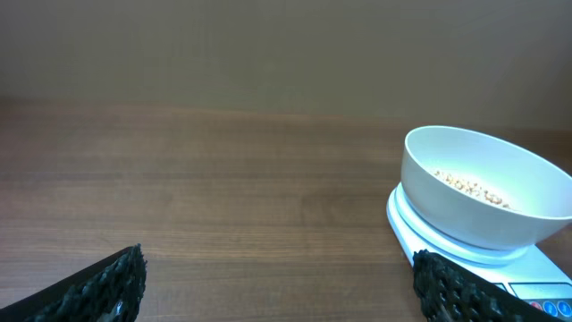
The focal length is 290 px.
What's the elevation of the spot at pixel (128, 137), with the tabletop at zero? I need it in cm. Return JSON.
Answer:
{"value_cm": 0.0}
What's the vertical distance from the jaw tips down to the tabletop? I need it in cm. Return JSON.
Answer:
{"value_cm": 16.0}
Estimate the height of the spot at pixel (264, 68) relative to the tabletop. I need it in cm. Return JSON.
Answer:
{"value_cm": 8.7}
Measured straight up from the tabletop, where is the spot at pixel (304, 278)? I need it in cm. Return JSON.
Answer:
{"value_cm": 0.0}
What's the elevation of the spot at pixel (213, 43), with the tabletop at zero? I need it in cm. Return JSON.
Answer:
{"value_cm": 12.4}
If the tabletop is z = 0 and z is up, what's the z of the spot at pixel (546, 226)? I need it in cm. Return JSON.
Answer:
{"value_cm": 9.1}
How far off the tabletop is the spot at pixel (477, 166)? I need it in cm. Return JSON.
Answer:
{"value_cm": 6.4}
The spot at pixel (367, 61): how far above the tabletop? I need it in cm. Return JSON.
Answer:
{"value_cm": 11.8}
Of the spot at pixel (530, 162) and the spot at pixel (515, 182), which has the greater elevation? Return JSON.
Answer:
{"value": "spot at pixel (530, 162)"}
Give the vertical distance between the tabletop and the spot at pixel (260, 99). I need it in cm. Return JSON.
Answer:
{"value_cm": 2.3}
